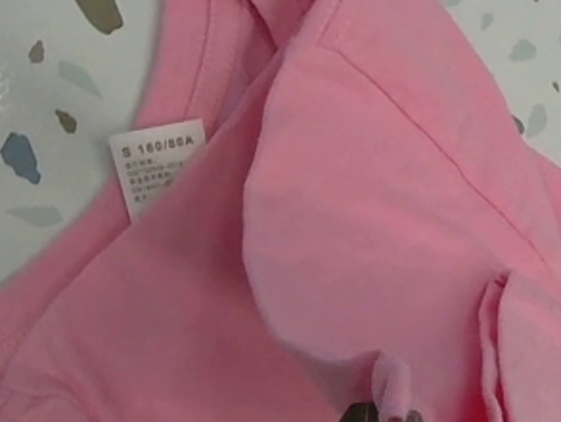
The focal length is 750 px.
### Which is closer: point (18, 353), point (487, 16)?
point (18, 353)

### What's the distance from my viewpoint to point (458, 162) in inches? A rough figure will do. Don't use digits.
eleven inches

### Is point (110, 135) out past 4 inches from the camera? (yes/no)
yes

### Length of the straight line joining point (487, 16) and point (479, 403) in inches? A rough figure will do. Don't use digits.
seven inches

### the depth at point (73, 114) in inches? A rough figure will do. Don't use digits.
ten inches

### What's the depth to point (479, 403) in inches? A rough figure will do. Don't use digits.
ten inches

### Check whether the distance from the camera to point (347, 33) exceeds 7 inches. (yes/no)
yes

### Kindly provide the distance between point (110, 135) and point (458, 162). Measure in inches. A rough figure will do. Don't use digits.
five inches

